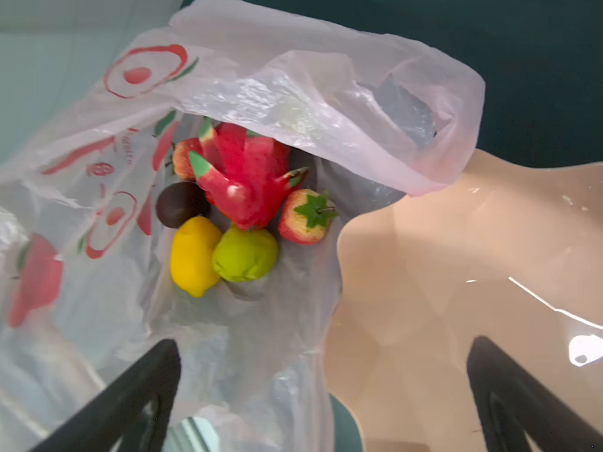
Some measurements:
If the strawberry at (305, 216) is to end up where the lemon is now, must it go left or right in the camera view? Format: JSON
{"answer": "left"}
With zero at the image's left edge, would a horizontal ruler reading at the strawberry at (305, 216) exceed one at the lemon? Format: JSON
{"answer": "yes"}
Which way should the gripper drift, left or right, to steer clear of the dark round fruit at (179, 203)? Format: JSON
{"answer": "right"}
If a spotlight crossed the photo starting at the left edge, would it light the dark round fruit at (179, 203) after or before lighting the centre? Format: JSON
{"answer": "before"}
